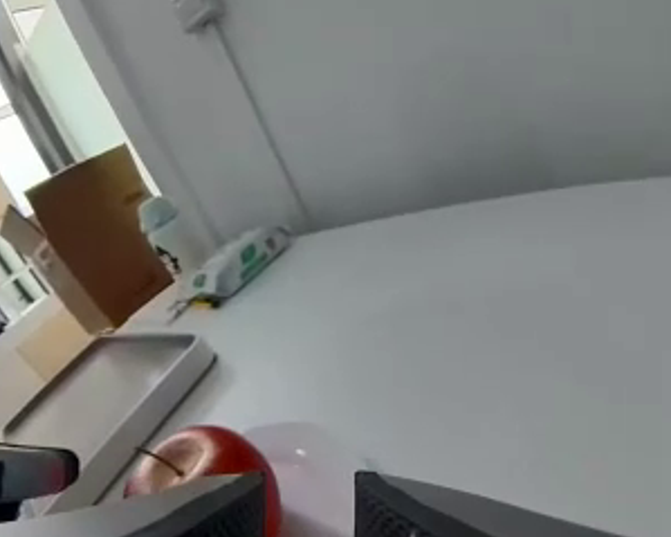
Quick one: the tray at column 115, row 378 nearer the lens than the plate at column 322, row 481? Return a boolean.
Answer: False
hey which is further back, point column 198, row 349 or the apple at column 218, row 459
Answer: Point column 198, row 349.
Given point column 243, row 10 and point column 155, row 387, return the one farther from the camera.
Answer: Point column 243, row 10.
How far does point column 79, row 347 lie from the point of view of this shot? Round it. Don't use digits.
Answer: Fifty-one inches.
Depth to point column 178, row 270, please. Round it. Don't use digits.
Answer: Twenty-five inches.
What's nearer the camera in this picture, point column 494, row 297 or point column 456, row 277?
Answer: Point column 494, row 297.
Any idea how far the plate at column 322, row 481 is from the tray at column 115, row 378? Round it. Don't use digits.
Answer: Fifteen inches.
